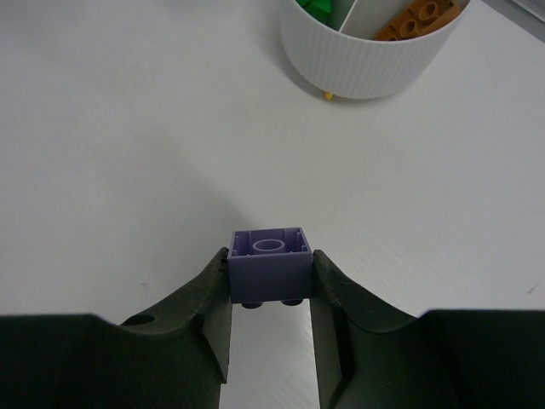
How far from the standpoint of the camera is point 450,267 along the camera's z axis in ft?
0.920

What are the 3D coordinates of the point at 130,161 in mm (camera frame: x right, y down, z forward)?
(-135, -42, 307)

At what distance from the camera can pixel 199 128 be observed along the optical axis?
314mm

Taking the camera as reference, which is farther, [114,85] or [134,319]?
[114,85]

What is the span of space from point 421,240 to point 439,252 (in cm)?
1.8

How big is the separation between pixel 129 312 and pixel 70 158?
153 millimetres

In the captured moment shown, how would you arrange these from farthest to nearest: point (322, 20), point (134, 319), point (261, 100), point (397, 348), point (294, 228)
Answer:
point (261, 100)
point (322, 20)
point (294, 228)
point (134, 319)
point (397, 348)

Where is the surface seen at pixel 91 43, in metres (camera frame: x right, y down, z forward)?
(-0.189, -0.167, 0.338)

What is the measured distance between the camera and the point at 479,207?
29.2 cm

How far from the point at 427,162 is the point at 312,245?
131mm

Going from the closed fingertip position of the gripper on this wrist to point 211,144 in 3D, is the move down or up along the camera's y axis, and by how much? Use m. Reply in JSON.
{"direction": "up", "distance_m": 0.081}

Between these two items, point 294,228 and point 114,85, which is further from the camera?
point 114,85

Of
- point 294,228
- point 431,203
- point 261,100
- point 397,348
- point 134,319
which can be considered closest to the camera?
point 397,348

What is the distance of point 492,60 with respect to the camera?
32.7 cm

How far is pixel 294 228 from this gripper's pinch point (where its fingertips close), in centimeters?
2.1

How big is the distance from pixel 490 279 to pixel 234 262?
0.251 m

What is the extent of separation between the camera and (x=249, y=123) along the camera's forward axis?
1.030 ft

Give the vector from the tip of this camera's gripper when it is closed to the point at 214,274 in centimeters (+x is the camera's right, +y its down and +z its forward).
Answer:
(-1.9, -0.1, -3.7)

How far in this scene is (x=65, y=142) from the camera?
31.2cm

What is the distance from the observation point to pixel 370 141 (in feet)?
1.011

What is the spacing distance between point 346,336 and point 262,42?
0.327m

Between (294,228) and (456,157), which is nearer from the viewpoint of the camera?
(294,228)

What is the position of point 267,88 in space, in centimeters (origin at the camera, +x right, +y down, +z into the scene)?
(-0.9, -11.4, 32.2)

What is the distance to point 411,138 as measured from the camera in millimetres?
308

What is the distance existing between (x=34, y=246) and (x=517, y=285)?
1.359ft

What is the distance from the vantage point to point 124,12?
34.6 centimetres

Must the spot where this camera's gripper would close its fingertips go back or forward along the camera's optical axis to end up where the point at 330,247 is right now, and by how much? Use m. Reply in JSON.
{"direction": "forward", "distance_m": 0.137}
